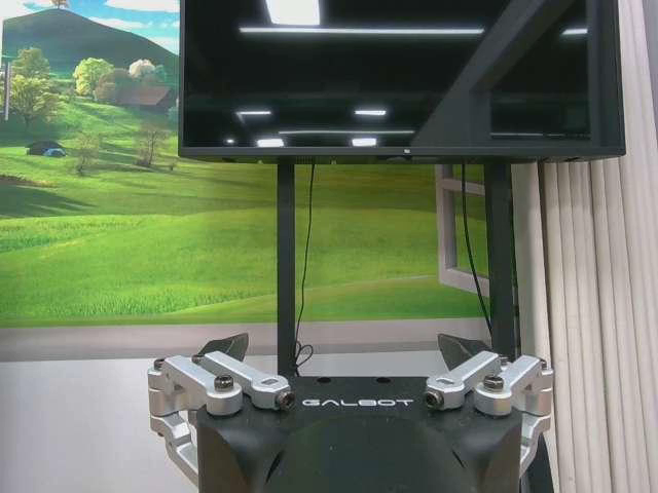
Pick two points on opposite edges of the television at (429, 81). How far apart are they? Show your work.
Real span ~ 96.0 cm
Edges: (181, 81), (620, 81)
Span in pixels = 620 - 181 = 439 px
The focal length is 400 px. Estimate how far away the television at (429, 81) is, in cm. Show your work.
Distance from the camera = focal length * real span / span in pixels = 400 * 96.0 / 439 = 87.5 cm
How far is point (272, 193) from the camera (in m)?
1.080
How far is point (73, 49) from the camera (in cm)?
107.6
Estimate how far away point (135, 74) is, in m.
1.081
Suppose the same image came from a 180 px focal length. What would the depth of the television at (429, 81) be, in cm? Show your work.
Distance from the camera = focal length * real span / span in pixels = 180 * 96.0 / 439 = 39.4 cm
